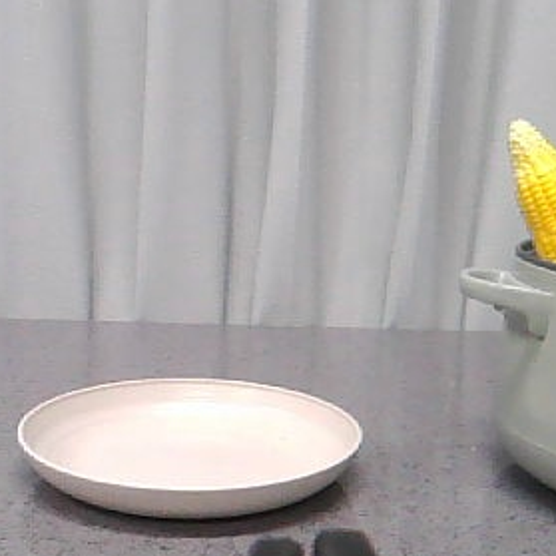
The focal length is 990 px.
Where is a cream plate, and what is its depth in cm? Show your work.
Location: (152, 445)
Edges: (22, 448), (357, 448)
Span in the image = 357 − 22 = 335 px
Physical span ≈ 19.0 cm
Distance = focal length × physical span / span in the image = 990 × 19.0 / 335 = 56.1 cm
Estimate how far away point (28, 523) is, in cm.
50.5
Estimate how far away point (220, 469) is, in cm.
57.2
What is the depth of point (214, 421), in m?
0.646
